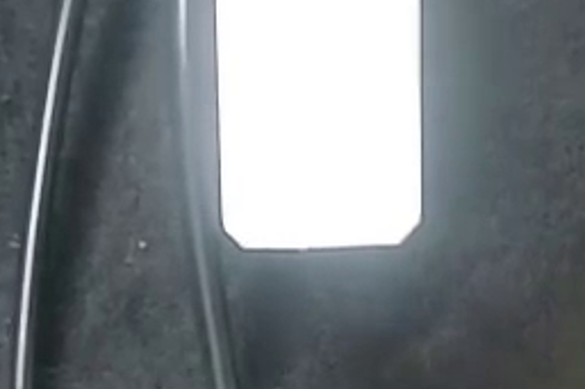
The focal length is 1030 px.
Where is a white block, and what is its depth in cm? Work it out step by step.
Pixel: (317, 10)
Edge pixels: (217, 4), (419, 4)
Size in pixels = 419 - 217 = 202 px
True size ≈ 2.1 cm
Depth = focal length · true size / size in pixels = 1030 · 2.1 / 202 = 10.7 cm
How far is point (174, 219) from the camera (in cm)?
13.8
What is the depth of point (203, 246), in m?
0.134
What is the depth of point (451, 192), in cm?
13.8
